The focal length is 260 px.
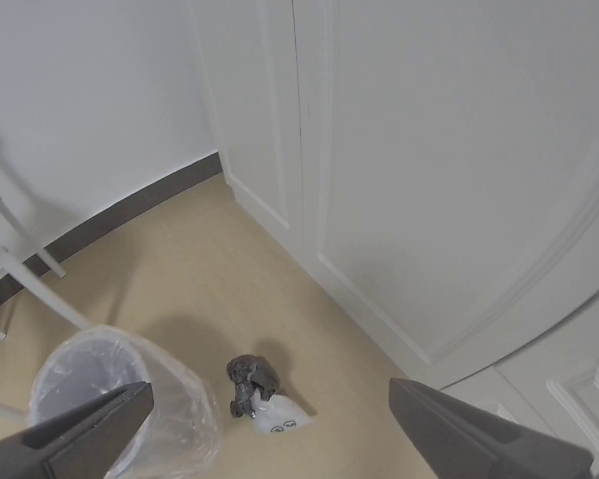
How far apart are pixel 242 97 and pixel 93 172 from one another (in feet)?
1.97

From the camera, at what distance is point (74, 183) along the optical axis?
649 millimetres

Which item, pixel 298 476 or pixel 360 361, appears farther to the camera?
pixel 360 361

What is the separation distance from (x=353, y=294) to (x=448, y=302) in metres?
0.21

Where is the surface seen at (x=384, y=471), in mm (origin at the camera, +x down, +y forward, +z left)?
(440, 380, -180)

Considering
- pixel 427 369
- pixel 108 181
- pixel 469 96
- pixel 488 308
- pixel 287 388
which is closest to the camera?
pixel 469 96

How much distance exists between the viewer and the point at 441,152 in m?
0.23

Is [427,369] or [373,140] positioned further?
[427,369]

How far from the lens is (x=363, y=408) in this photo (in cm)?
46.6

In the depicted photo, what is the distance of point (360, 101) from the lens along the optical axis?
27.4 cm

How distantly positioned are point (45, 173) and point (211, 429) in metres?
0.86

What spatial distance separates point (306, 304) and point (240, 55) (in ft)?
1.82

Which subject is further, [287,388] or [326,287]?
[326,287]

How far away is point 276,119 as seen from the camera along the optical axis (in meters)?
0.42

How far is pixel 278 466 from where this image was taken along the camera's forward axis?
0.39 metres

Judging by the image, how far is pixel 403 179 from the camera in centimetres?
28.5

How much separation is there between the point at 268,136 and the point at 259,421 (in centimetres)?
53.2

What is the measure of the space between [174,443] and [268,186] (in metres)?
0.52

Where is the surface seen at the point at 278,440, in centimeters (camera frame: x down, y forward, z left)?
(39.4, 42.1, 3.2)

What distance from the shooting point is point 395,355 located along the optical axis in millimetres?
494

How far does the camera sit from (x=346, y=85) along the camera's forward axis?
27.5cm

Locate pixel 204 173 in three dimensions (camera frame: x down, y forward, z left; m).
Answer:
(-0.270, 0.983, 0.376)

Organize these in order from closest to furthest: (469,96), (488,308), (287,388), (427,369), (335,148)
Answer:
(469,96) → (488,308) → (335,148) → (427,369) → (287,388)
